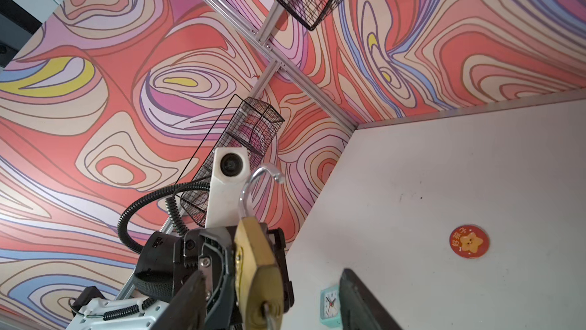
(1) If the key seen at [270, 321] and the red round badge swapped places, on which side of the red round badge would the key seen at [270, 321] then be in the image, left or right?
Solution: right
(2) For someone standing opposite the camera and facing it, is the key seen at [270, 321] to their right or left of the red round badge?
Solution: right
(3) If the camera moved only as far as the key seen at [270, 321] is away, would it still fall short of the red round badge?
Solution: yes
